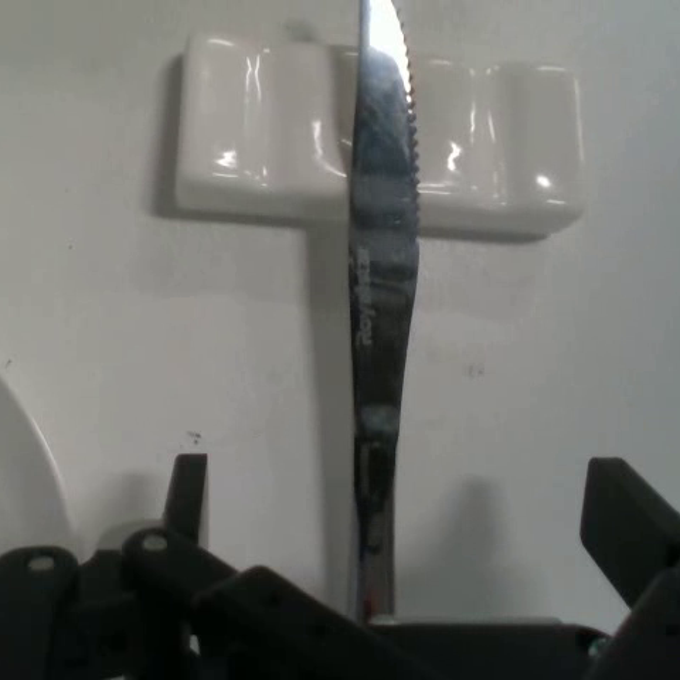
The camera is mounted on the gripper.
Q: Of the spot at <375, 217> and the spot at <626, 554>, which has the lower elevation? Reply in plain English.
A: The spot at <375, 217> is lower.
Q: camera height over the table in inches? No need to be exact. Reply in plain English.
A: The camera is at 8 inches.
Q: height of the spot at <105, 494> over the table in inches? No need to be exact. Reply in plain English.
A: It's 0 inches up.
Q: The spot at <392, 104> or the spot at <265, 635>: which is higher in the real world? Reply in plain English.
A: It's the spot at <265, 635>.
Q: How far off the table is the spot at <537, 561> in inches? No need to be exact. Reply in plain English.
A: It's 0 inches up.
